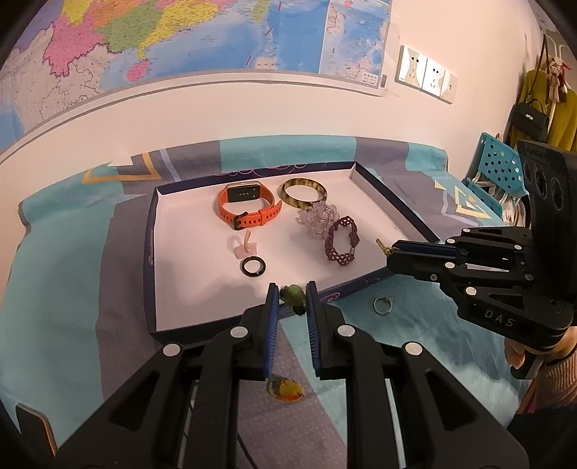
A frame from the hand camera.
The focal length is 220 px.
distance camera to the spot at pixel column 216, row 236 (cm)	22.3
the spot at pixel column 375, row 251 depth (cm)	23.6
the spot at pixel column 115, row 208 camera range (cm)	23.5
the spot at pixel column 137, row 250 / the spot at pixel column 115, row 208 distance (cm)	10.3
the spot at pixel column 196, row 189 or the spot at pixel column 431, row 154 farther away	spot at pixel column 431, row 154
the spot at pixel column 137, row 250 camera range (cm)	19.5
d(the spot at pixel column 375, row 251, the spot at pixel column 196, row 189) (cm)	22.6
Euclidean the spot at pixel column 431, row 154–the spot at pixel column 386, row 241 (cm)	43.0
